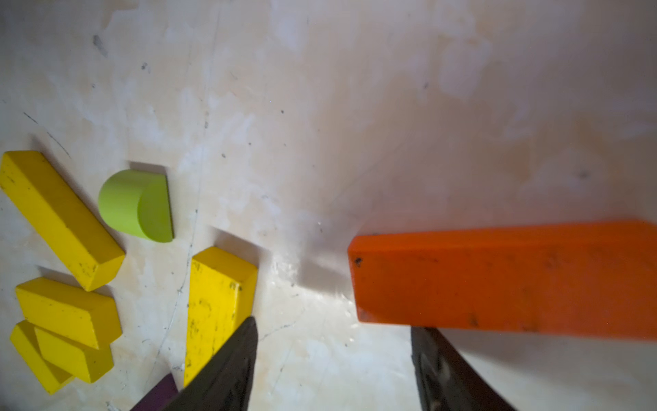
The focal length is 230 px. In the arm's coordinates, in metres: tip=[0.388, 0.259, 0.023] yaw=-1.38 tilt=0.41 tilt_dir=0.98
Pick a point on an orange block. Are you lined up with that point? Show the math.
Orange block: at (498, 281)
Where the gripper would land: (338, 313)
Offset right in the picture ≈ 0.056 m
Offset up in the picture ≈ 0.032 m
Picture right, in the arm's axes = (cos(yaw), sin(yaw)) = (cos(-1.38), sin(-1.38)) = (0.190, -0.982)
Picture up, in the arm's axes = (-sin(yaw), cos(yaw)) = (0.982, 0.190)
Move = offset right × picture right + offset up × picture up = 0.056 × (0.190, -0.982) + 0.032 × (0.982, 0.190) = (0.042, -0.049) m
Target = tip + move = (0.388, 0.259) + (0.042, -0.049) = (0.430, 0.210) m
Distance to move = √(0.042² + (-0.049)²) = 0.065 m
Lined up (within 0.02 m)? 0.065 ≥ 0.02, so no
